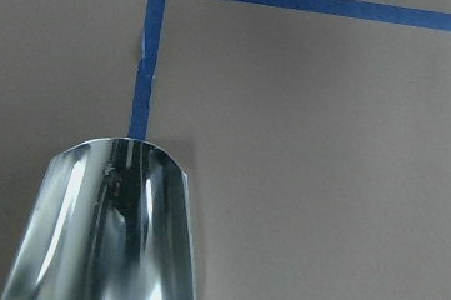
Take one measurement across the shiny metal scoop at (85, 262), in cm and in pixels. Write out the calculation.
True span ≈ 8.8 cm
Opposite edges: (15, 262), (191, 262)
Span in pixels = 191 − 15 = 176 px
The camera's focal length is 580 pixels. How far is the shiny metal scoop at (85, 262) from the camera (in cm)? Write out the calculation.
Distance from the camera = focal length × true span ÷ span in pixels = 580 × 8.8 ÷ 176 = 29.0 cm
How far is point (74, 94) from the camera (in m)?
0.32
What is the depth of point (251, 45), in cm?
32.6
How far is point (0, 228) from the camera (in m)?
0.32
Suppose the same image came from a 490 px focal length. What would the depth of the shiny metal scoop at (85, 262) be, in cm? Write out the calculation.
Distance from the camera = focal length × true span ÷ span in pixels = 490 × 8.8 ÷ 176 = 24.5 cm
